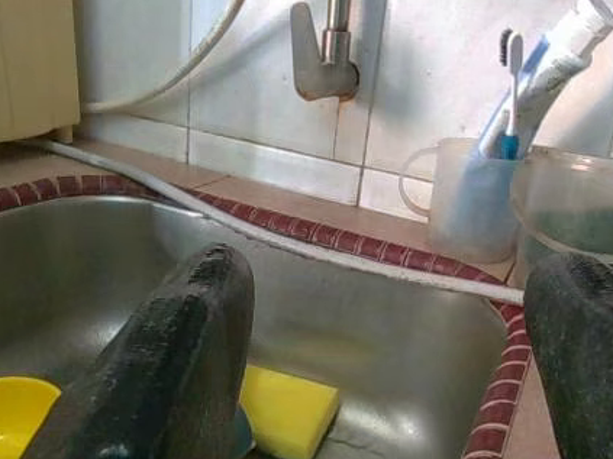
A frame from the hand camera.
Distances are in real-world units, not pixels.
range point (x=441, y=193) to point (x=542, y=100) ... 9.6 cm
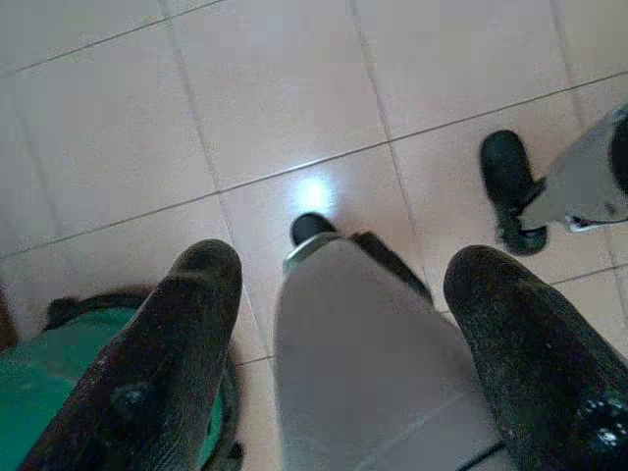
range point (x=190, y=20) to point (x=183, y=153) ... 20.7 cm
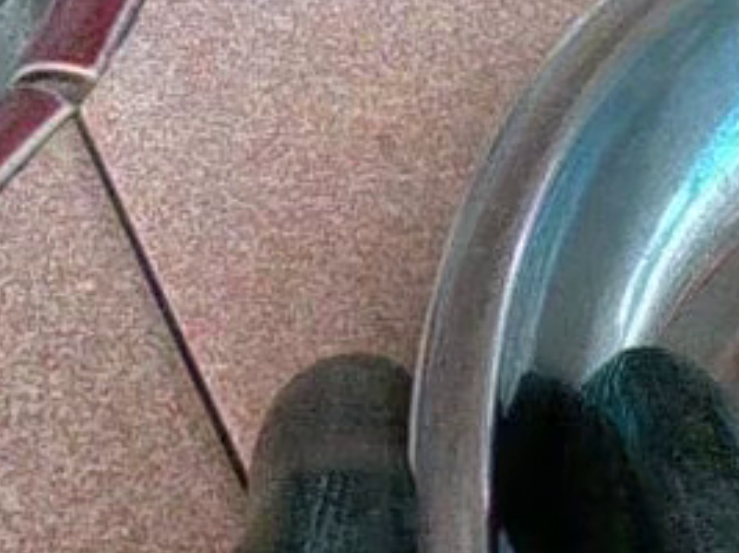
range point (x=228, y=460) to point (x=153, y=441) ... 0.8 cm
